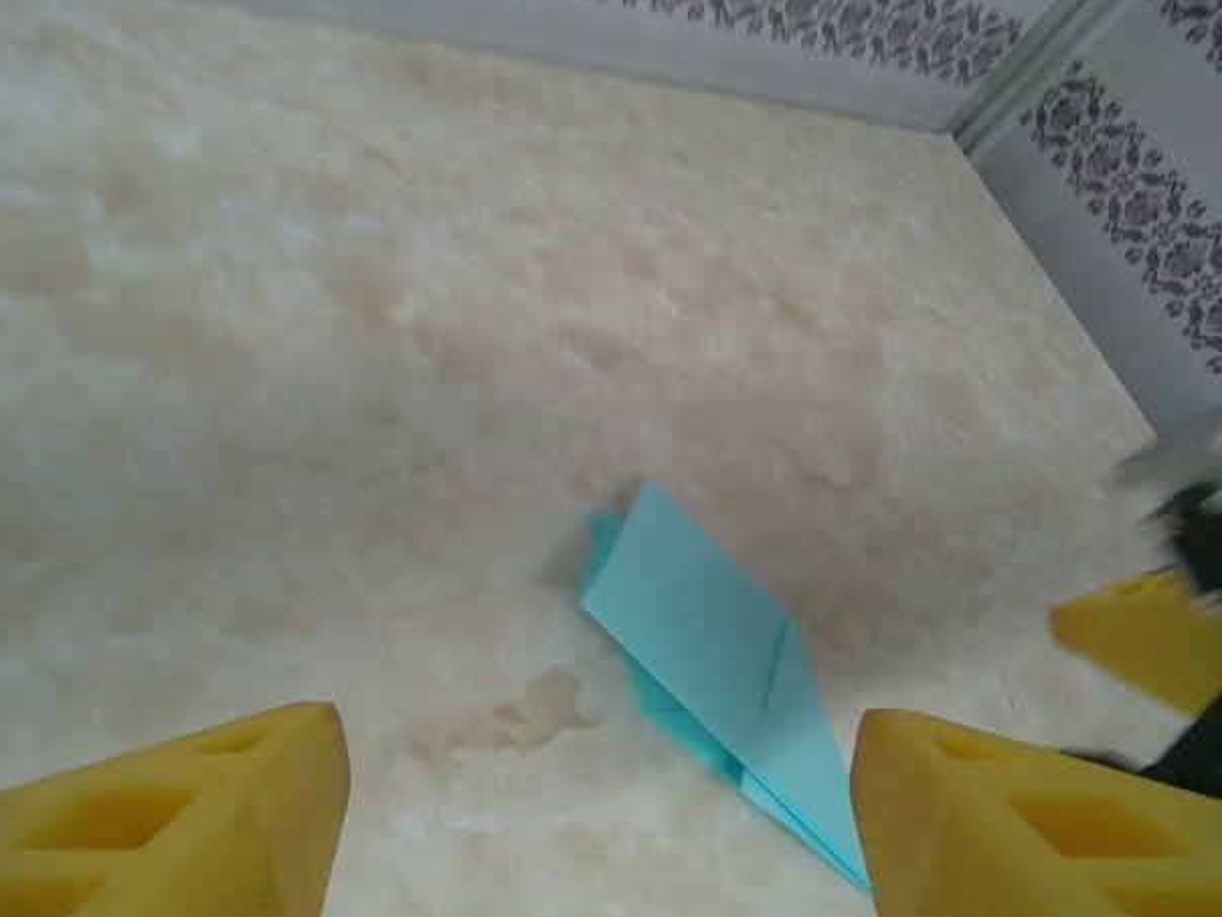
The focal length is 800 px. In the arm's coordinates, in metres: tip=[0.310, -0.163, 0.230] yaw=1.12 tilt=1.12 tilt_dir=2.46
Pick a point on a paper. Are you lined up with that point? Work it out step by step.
Paper: pixel (721, 671)
Going straight down, the gripper lands at: (312, 915)
Offset right in the image ≈ 0.148 m
Offset up in the image ≈ 0.097 m
Image right, in the arm's axes = (cos(yaw), sin(yaw)) = (cos(1.12), sin(1.12)) = (0.436, 0.900)
Image up, in the arm's axes = (-sin(yaw), cos(yaw)) = (-0.900, 0.436)
Move = offset right · image right + offset up · image up = 0.148 · (0.436, 0.900) + 0.097 · (-0.900, 0.436) = (-0.023, 0.175) m
Target = tip + move = (0.310, -0.163) + (-0.023, 0.175) = (0.287, 0.012) m
Distance to move = √((-0.023)² + 0.175²) = 0.177 m
Lined up (within 0.02 m)? 0.177 ≥ 0.02, so no
